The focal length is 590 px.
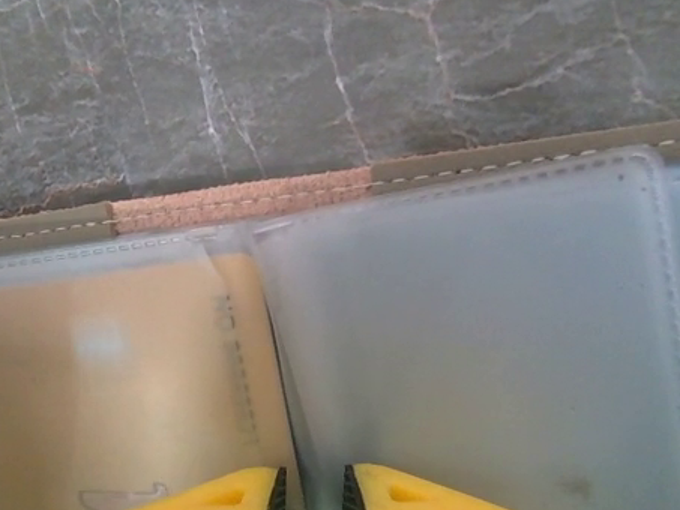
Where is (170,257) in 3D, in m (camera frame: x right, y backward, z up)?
(-0.027, -0.091, 0.000)

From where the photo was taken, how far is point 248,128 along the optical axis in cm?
9.1

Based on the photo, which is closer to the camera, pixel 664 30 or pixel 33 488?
pixel 664 30

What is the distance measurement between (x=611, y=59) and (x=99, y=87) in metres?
0.077

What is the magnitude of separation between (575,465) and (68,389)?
0.081 metres

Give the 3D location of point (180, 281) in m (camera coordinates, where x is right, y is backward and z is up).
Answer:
(-0.025, -0.090, -0.004)

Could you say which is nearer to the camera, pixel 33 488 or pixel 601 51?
pixel 601 51

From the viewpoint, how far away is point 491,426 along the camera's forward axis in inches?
3.32

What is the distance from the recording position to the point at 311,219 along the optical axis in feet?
0.286

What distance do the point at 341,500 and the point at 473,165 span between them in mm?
55

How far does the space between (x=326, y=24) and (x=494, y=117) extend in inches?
1.09

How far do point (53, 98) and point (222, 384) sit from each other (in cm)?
5.7

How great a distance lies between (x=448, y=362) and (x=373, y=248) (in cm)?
2.0

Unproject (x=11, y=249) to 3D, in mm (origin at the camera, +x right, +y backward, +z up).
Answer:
(-60, -104, 1)

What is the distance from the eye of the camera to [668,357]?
0.079 metres

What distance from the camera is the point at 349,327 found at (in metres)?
0.086

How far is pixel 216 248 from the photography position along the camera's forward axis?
0.089m

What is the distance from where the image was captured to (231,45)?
0.090 meters

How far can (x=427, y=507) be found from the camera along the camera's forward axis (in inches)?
2.92

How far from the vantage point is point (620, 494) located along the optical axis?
83 mm
